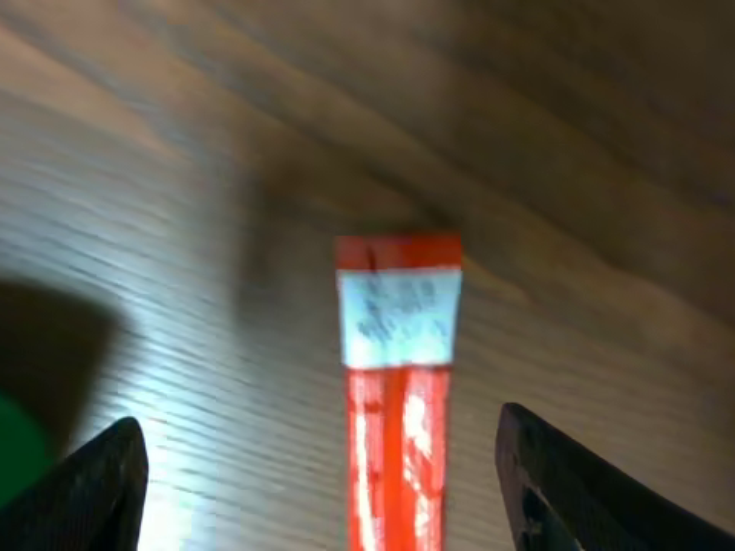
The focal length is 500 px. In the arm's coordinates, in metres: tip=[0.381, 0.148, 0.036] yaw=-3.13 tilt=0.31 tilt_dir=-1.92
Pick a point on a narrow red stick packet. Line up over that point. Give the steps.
Narrow red stick packet: pixel (398, 337)
Where the gripper would land: (291, 375)
Offset right in the picture ≈ 0.028 m
Offset up in the picture ≈ 0.013 m
Picture right, in the arm's axes = (cos(yaw), sin(yaw)) = (cos(-3.13), sin(-3.13)) = (-1.000, -0.012)
Picture up, in the arm's axes = (-sin(yaw), cos(yaw)) = (0.012, -1.000)
Move = offset right × picture right + offset up × picture up = 0.028 × (-1.000, -0.012) + 0.013 × (0.012, -1.000) = (-0.028, -0.013) m
Target = tip + move = (0.381, 0.148) + (-0.028, -0.013) = (0.353, 0.135) m
Distance to move = √((-0.028)² + (-0.013)²) = 0.031 m
Lined up already (within 0.02 m)? 0.031 ≥ 0.02, so no
